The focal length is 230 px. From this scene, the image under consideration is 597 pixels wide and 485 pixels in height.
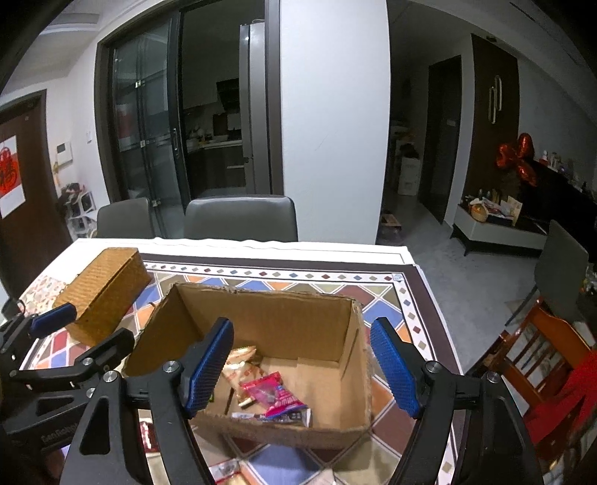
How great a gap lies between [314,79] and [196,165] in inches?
109.86

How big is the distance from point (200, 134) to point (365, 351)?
398.6cm

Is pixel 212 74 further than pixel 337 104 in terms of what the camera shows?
Yes

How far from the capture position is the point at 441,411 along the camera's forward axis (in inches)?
2.02

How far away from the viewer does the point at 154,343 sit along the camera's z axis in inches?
8.40

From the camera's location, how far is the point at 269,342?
31.0 centimetres

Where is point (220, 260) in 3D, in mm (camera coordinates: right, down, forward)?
(-213, 8, 576)

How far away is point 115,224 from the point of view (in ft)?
2.477

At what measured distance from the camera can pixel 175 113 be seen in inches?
45.04

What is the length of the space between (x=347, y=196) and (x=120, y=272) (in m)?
1.209

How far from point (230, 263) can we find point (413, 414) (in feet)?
1.814

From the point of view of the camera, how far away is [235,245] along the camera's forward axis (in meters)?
0.632

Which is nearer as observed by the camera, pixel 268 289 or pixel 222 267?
pixel 268 289

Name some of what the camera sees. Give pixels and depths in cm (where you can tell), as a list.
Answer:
- wooden chair (541,343)
- pink packet (272,392): 25.6 cm
- dark bar (284,416): 23.5 cm

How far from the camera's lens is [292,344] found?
30.6 cm

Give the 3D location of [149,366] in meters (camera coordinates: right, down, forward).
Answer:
(-0.171, 0.124, 0.195)

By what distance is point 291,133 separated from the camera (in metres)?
1.134
